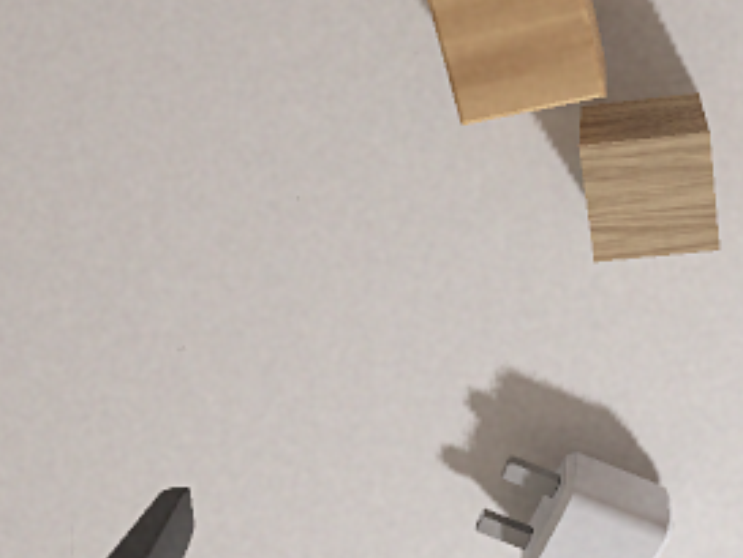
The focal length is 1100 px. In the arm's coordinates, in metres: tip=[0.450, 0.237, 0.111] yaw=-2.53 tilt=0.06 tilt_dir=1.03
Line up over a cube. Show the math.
Cube: pixel (518, 28)
Spot straight below the gripper: (578, 41)
Offset right in the image ≈ -0.015 m
Offset up in the image ≈ 0.003 m
Image right, in the arm's axes = (cos(yaw), sin(yaw)) = (cos(-2.53), sin(-2.53)) = (-0.819, -0.574)
Image up, in the arm's axes = (-sin(yaw), cos(yaw)) = (0.574, -0.819)
Move = offset right * image right + offset up * image up = -0.015 * (-0.819, -0.574) + 0.003 * (0.574, -0.819) = (0.014, 0.006) m
Goal = tip + move = (0.450, 0.237) + (0.014, 0.006) = (0.464, 0.243) m
Length of the move = sqrt(0.014^2 + 0.006^2) = 0.015 m
Lined up to begin with (within 0.02 m)? 0.015 < 0.02, so yes
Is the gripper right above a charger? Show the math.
Charger: pixel (586, 529)
Spot straight below the gripper: (578, 41)
Offset right in the image ≈ 0.002 m
Offset up in the image ≈ -0.153 m
Image right, in the arm's axes = (cos(yaw), sin(yaw)) = (cos(-2.53), sin(-2.53)) = (-0.819, -0.574)
Image up, in the arm's axes = (-sin(yaw), cos(yaw)) = (0.574, -0.819)
Move = offset right * image right + offset up * image up = 0.002 * (-0.819, -0.574) + (-0.153) * (0.574, -0.819) = (-0.089, 0.124) m
Goal = tip + move = (0.450, 0.237) + (-0.089, 0.124) = (0.361, 0.361) m
Length of the move = sqrt((-0.089)^2 + 0.124^2) = 0.153 m
Lined up (within 0.02 m)? 0.153 >= 0.02, so no
